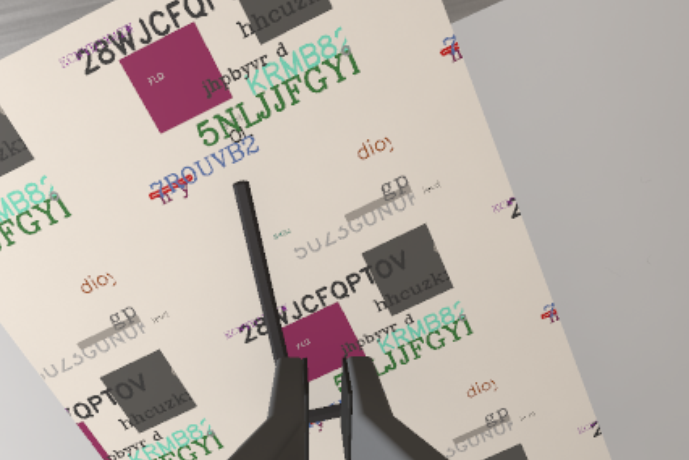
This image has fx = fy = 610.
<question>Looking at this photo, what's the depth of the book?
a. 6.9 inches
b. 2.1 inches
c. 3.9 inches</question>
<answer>a</answer>
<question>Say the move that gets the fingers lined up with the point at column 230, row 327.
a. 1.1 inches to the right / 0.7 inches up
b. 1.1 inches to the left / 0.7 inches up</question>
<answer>b</answer>
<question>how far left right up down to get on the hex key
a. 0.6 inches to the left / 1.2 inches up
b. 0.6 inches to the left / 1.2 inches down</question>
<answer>a</answer>
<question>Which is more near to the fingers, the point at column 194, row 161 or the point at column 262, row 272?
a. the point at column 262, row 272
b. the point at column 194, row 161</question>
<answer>a</answer>
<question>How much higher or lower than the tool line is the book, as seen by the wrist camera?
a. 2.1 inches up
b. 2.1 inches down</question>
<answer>a</answer>
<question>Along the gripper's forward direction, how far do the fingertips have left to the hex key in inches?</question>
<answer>0.2 inches</answer>
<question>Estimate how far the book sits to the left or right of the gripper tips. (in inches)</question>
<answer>0.3 inches to the right</answer>
